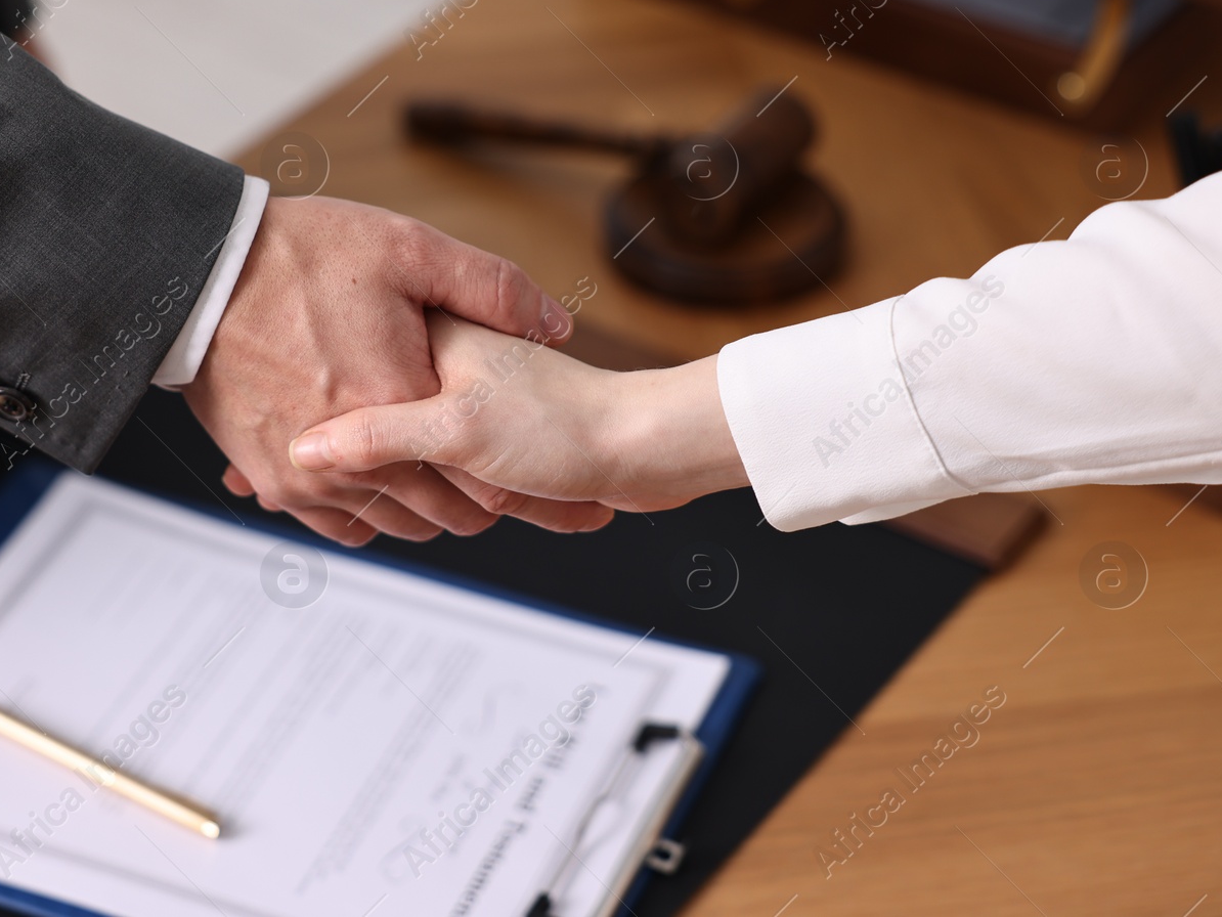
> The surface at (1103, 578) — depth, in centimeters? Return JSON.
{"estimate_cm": 89.7}
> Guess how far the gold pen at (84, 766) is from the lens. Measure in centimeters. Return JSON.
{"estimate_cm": 84.5}
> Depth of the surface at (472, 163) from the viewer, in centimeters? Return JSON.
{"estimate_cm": 112.9}
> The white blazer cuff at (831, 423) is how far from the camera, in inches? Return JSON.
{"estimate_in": 31.9}
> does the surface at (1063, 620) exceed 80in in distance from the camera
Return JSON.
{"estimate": false}
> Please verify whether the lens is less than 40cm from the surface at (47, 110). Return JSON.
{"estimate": false}
